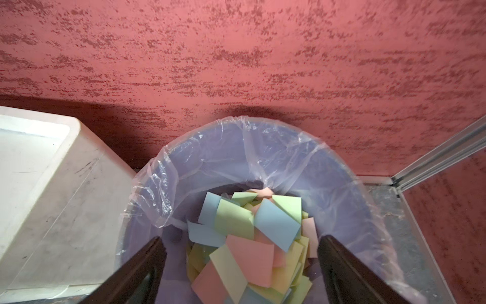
In a Cartesian frame with y pointing up over the image, would subtracting the y of the pale blue sticky note located at [272, 222] from the y of the yellow note located at [282, 273] give a negative or positive number?

Negative.

Suppose the gripper picks items starting from the bottom of the frame and working up. Which of the yellow note located at [282, 273] or the pale blue sticky note located at [272, 222] does it pick second?

The pale blue sticky note.

Are both of these false from the camera's view: 'the yellow note located at [282, 273] is left of the gripper' and 'the gripper is right of the yellow note located at [282, 273]'?

Yes.

